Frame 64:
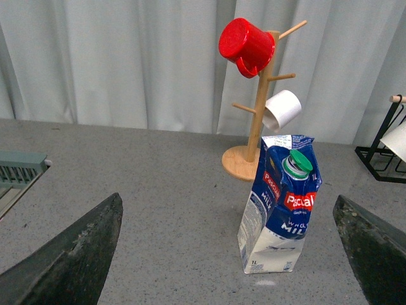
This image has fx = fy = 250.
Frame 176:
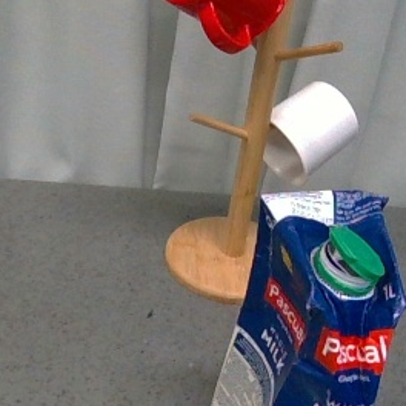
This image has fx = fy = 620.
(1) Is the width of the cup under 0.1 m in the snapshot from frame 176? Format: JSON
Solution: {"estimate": true}
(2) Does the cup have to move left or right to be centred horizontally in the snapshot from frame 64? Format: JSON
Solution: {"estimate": "left"}
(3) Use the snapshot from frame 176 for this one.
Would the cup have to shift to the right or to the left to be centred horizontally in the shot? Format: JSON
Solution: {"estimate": "left"}
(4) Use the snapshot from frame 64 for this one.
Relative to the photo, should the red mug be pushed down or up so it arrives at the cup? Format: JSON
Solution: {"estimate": "down"}
